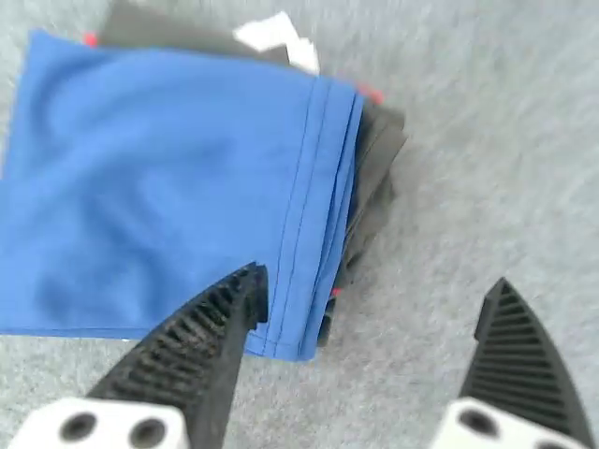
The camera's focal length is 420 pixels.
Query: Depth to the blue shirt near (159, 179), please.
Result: 191 mm from the camera.
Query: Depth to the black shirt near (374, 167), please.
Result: 203 mm from the camera.
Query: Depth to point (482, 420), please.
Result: 75 mm from the camera.
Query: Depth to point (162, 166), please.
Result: 190 mm from the camera.
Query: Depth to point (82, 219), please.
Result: 190 mm from the camera.
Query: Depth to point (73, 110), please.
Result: 193 mm from the camera.
